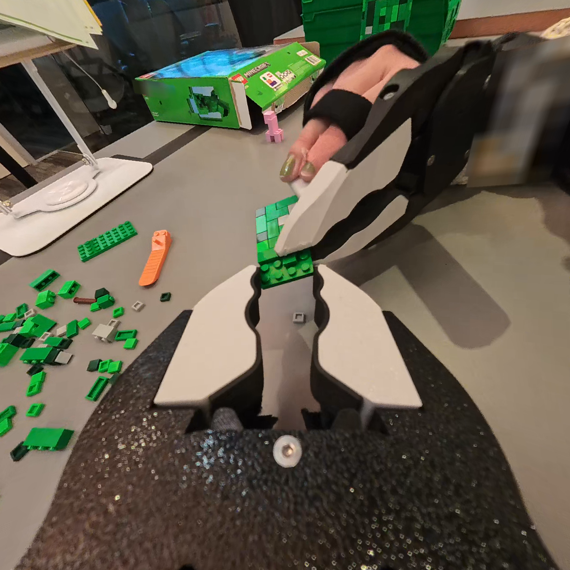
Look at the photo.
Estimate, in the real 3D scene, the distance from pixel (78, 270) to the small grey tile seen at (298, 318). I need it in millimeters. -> It's about 252 millimeters.
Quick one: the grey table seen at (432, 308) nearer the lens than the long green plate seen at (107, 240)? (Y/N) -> Y
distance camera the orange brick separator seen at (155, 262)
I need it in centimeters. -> I'd say 24.3 centimeters.
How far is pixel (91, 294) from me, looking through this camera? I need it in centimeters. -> The depth is 23.6 centimeters.
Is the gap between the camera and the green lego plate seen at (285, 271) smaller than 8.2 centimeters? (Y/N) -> N
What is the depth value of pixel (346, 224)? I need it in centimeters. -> About 15.0 centimeters.
